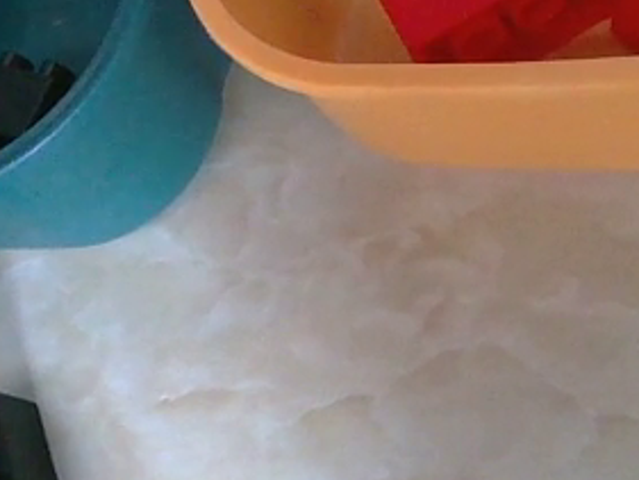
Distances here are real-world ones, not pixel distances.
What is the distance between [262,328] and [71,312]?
60 millimetres

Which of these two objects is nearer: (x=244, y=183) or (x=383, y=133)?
(x=383, y=133)

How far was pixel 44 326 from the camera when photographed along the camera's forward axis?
10.00 inches

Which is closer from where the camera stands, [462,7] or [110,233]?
[462,7]

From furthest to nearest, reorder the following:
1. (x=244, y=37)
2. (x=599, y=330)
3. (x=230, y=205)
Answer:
(x=230, y=205)
(x=599, y=330)
(x=244, y=37)

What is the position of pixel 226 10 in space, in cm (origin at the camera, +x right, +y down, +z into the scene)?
(-1.9, -4.7, 18.4)

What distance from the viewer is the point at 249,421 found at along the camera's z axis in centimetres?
22.2

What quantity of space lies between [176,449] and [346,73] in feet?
0.362

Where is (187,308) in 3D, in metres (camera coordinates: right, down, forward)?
(-0.035, 0.018, 0.239)

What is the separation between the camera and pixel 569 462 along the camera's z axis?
0.192m

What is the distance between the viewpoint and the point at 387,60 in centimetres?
24.0

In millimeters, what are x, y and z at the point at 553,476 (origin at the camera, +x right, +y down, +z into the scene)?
(51, 51, 192)

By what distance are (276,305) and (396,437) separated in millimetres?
47

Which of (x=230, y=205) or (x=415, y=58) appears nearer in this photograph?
(x=415, y=58)

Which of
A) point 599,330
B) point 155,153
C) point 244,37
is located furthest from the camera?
point 155,153

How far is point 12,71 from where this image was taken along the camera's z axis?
0.246 m

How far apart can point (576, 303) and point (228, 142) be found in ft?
0.352

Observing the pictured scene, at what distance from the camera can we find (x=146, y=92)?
0.205m

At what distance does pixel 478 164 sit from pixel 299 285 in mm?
55

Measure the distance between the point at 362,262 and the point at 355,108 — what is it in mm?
57

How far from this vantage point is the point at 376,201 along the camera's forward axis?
231 mm

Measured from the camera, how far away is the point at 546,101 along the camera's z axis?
0.158 m

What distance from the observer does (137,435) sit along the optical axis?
23.1cm
